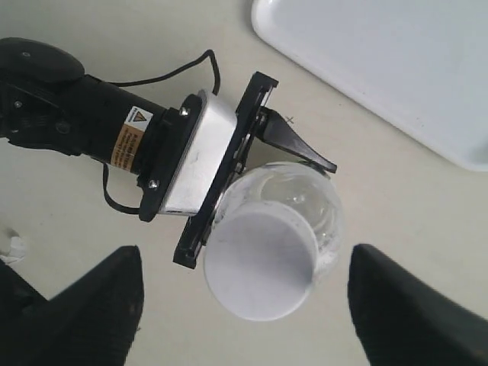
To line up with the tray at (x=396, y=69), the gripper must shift right.
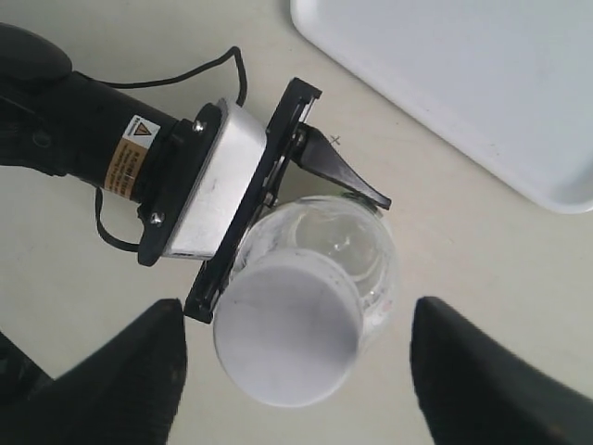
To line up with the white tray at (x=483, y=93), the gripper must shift right.
